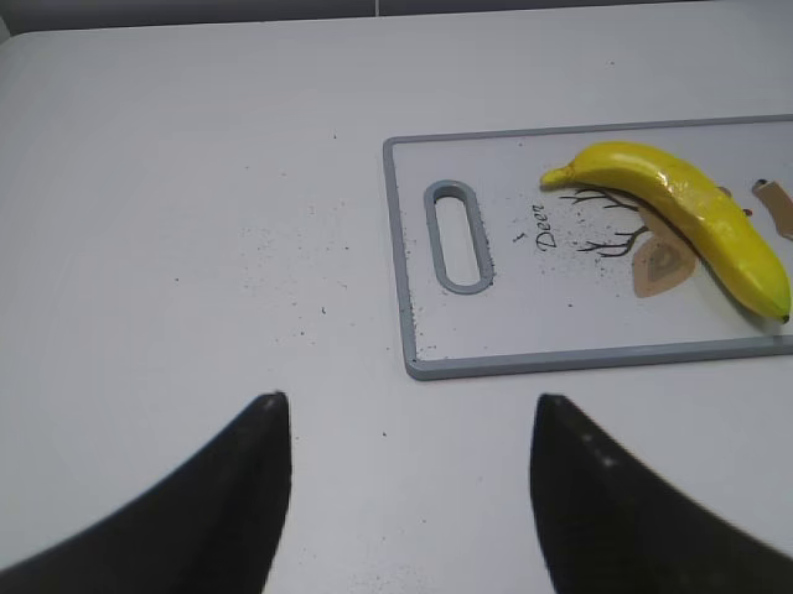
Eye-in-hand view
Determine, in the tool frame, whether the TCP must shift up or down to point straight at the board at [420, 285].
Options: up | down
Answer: down
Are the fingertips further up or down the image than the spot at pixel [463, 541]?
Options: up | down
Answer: up
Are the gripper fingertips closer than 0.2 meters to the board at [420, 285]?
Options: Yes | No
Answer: No
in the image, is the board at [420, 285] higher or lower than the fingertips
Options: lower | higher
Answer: higher
